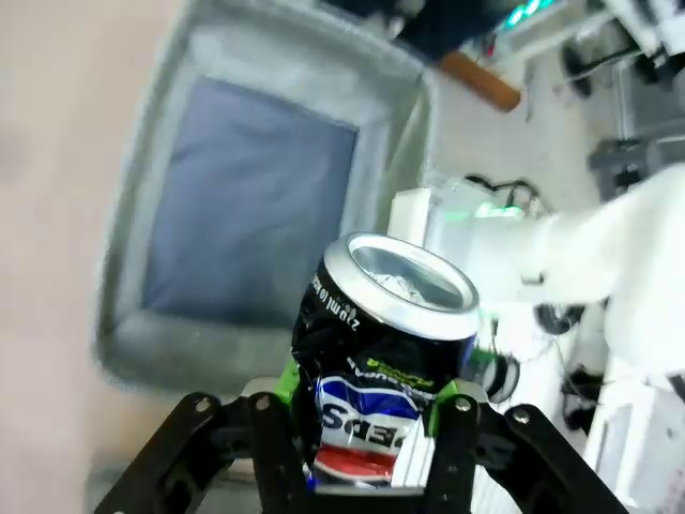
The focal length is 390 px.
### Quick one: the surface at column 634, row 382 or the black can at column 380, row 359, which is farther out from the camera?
surface at column 634, row 382

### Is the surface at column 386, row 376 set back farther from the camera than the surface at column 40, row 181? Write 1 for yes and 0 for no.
0

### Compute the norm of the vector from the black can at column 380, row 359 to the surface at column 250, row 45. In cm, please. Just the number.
29.3

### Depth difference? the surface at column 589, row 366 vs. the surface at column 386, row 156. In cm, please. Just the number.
37.7

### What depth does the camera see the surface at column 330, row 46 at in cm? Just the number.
28.7

